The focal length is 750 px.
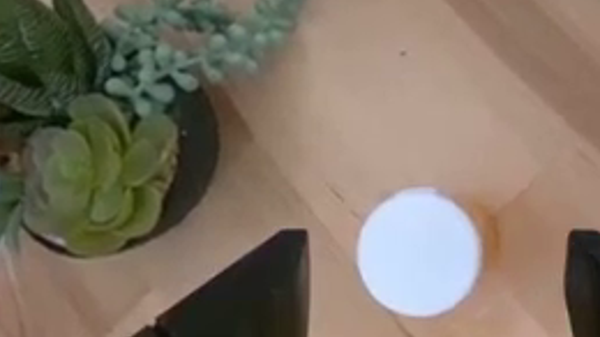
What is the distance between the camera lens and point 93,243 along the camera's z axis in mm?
315

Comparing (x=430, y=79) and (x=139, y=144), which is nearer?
(x=139, y=144)

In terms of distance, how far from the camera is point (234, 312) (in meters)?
0.079

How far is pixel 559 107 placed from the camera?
1.020ft

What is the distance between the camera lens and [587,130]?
0.306 meters

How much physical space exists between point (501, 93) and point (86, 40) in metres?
0.176

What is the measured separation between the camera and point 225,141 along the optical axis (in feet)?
1.241

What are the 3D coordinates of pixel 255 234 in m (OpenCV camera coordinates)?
(-0.021, 0.031, 0.371)

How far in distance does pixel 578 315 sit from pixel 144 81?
0.249 metres

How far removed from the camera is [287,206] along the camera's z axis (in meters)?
0.364

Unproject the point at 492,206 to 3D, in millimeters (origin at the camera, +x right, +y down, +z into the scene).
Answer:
(85, 17, 322)

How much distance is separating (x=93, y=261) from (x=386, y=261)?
0.644ft

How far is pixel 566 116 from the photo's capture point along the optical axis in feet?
1.017

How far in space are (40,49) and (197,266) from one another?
136mm

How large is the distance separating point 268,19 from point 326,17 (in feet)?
0.090

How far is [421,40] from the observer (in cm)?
33.7

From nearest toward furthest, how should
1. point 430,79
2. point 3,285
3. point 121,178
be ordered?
1. point 121,178
2. point 430,79
3. point 3,285

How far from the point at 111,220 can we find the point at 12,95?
0.063 m

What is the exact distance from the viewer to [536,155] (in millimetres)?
315

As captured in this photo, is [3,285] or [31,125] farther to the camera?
[3,285]

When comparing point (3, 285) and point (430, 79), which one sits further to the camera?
point (3, 285)

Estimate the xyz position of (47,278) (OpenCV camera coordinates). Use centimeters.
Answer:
(-13.5, 5.8, 42.3)

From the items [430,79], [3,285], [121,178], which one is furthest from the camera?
[3,285]
